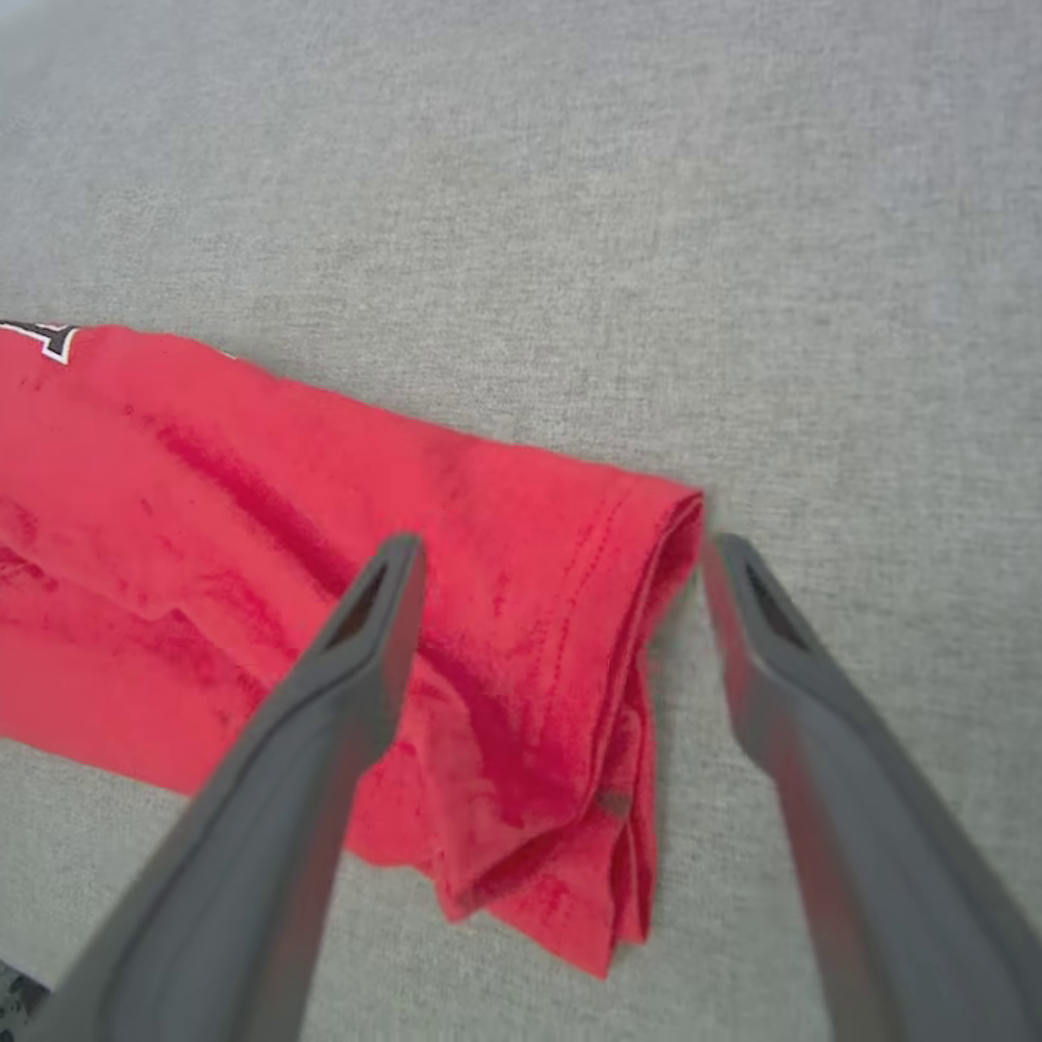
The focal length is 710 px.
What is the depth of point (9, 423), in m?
0.25
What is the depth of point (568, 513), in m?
0.17
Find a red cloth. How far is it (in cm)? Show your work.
Position in the image: (119, 504)
Edge pixels: (161, 785), (301, 385)
Size in the image = √((301 - 161)² + (785 - 385)²) = 424 px
Real size ≈ 12.6 cm
Depth = focal length × real size / size in the image = 710 × 12.6 / 424 = 21.1 cm
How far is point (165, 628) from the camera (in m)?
0.22
